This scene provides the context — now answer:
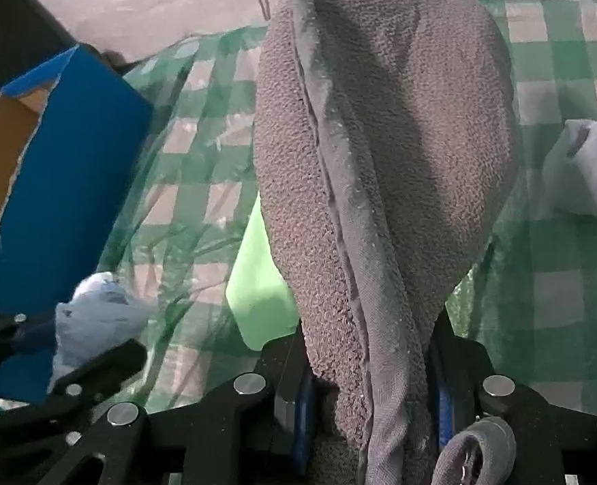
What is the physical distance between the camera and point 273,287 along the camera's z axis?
0.277 meters

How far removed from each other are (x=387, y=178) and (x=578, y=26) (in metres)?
0.264

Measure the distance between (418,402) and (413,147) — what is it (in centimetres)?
6.8

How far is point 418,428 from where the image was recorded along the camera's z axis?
81 millimetres

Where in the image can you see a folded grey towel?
(384, 168)

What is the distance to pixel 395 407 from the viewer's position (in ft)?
0.258

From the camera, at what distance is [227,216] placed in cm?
32.0

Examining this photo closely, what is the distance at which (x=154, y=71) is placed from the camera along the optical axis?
43.0 cm

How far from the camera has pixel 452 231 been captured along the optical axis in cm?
10.9

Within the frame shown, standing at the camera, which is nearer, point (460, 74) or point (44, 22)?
point (460, 74)

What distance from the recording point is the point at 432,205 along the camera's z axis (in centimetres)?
10.9

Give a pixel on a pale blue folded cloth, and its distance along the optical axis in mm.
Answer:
[592,168], 187 mm

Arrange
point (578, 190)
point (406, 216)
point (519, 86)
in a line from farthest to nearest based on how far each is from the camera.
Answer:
point (519, 86), point (578, 190), point (406, 216)

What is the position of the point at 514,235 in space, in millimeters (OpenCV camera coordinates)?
(131, -2, 234)

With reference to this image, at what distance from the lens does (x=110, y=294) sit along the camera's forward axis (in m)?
0.196

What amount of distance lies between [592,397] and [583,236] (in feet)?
0.323

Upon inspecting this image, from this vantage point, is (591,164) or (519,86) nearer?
(591,164)

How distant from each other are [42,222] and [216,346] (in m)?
0.178

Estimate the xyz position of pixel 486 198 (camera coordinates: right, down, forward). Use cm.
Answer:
(5.4, -1.2, 11.1)
